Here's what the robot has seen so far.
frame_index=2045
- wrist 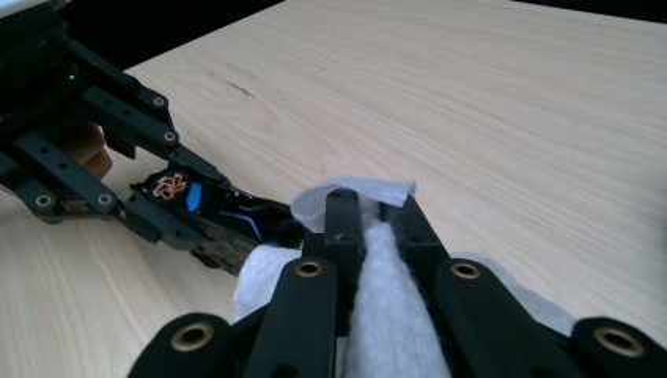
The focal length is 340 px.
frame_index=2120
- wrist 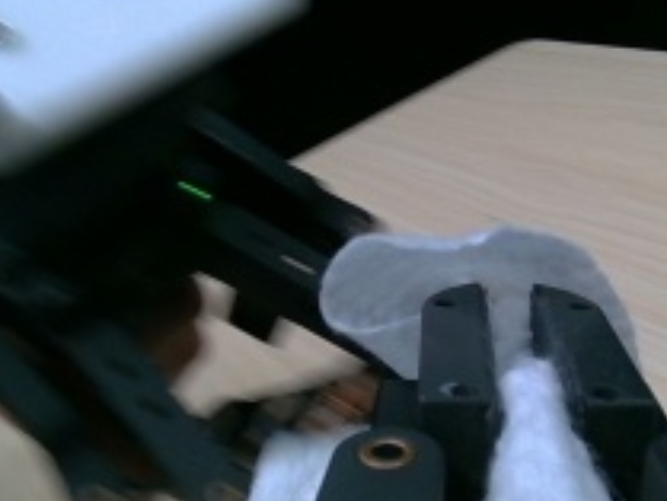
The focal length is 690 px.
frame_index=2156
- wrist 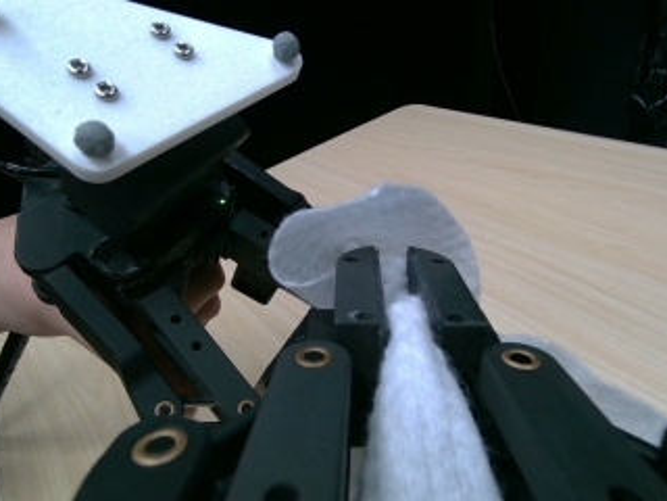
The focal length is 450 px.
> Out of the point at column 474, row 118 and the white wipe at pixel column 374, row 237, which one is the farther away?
The point at column 474, row 118.
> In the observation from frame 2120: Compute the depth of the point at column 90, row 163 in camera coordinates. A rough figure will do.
Roughly 14 centimeters.
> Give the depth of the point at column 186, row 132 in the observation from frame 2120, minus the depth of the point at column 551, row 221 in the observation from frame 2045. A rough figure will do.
-5 centimeters.
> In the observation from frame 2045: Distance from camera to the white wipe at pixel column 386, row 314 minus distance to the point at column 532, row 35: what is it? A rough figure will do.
Roughly -29 centimeters.
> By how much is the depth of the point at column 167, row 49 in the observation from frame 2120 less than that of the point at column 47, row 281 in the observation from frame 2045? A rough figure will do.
12 centimeters.
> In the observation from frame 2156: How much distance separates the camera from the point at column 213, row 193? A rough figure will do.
Roughly 15 centimeters.
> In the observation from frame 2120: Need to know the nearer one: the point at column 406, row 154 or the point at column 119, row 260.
The point at column 119, row 260.
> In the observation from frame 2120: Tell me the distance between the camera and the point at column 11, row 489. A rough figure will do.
Roughly 35 centimeters.
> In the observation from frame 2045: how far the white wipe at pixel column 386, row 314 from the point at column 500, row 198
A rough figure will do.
Roughly 18 centimeters.
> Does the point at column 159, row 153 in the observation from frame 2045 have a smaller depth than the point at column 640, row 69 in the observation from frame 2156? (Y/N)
Y.
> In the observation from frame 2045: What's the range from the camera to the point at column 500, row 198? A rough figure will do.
Roughly 22 centimeters.
